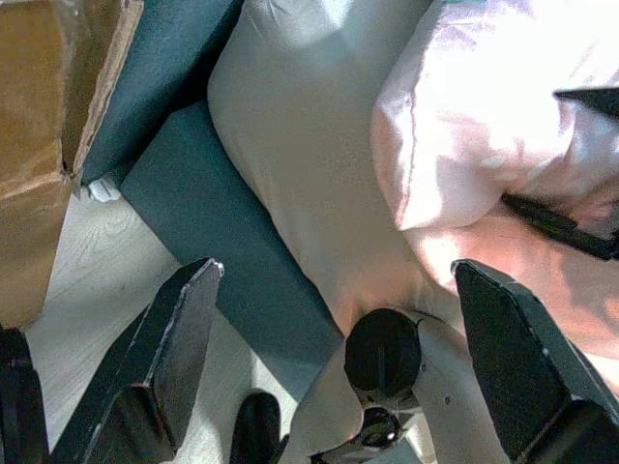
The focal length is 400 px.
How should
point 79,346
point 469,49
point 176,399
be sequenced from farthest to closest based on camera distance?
point 79,346 > point 469,49 > point 176,399

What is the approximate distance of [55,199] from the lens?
26.3 centimetres

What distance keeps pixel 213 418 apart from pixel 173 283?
1.850ft

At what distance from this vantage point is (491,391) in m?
0.09

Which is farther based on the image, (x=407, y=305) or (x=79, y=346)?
(x=79, y=346)

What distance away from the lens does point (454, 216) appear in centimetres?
27.4

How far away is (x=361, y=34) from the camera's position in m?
0.32

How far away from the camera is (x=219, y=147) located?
1.486 feet

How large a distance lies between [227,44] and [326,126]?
0.510ft

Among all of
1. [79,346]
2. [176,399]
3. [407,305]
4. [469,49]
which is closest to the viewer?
[176,399]

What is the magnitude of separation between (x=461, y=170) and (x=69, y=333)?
517 millimetres

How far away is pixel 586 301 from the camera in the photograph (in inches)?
10.78

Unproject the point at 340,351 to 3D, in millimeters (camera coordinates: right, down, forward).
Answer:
(31, 129, 417)

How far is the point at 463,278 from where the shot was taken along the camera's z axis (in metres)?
0.11

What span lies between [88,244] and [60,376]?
0.18 metres

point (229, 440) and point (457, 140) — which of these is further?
point (229, 440)

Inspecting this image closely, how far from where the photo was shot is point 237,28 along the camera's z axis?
38.1 centimetres

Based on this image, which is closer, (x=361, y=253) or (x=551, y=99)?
(x=551, y=99)

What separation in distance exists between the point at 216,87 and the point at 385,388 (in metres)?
0.34

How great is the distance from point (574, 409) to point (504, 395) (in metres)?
0.02

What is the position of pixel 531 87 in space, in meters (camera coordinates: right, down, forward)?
(0.127, -0.083, 0.225)

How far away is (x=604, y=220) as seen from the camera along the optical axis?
0.829ft

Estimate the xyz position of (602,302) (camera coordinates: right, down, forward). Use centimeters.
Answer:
(20.2, 5.0, 26.9)
